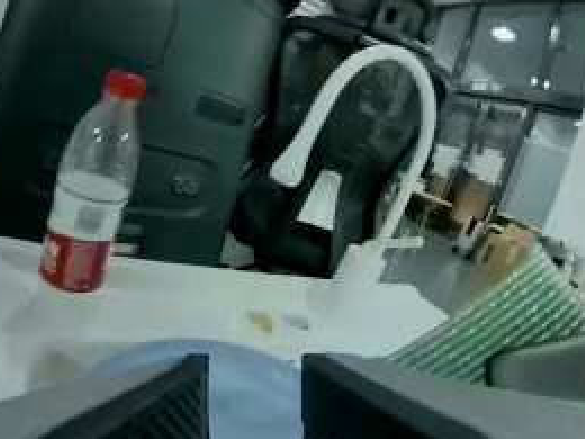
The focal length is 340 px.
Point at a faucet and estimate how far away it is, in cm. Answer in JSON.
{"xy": [361, 264], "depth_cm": 43.4}
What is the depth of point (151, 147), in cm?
58.5
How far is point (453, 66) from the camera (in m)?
5.477
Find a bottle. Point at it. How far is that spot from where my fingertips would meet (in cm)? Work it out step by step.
Where the fingertips would meet: pixel (276, 347), depth ≈ 11.0 cm
Bottle: pixel (102, 156), depth ≈ 25.9 cm
Forward = object depth − fingertip depth = 25.9 − 11.0 = 14.9 cm
Right of the fingertips ≈ -12.9 cm
Down from the fingertips ≈ -8.2 cm
Total distance = √(forward² + right² + down²) = √(14.9² + (-12.9)² + (-8.2)²) = 21.3 cm
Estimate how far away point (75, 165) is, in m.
0.252
